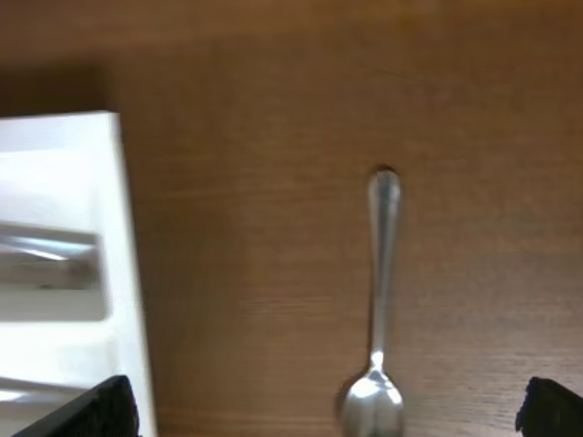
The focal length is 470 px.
[INFO] the steel spoon @ (375, 406) offset above or below gripper aim (wrist camera): down 158 millimeters
[INFO] the steel spoon @ (375, 406) along-axis offset from the jaw tips: 155 millimeters
[INFO] the steel spoon @ (375, 406) lateral offset relative to the gripper: right 30 millimeters
